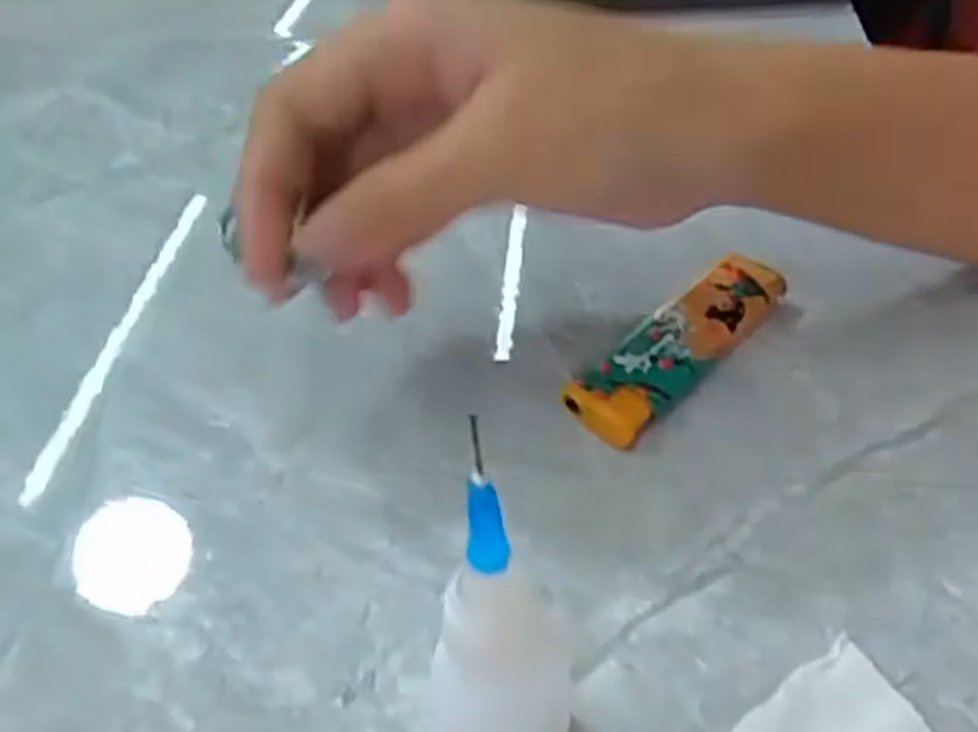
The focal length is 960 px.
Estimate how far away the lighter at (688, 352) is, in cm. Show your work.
Opposite edges: (586, 429), (764, 264)
Real size ≈ 6.8 cm
Size in the image = √((764 - 586)² + (429 - 264)²) = 243 px
Distance from the camera = focal length · real size / size in the image = 960 · 6.8 / 243 = 26.9 cm
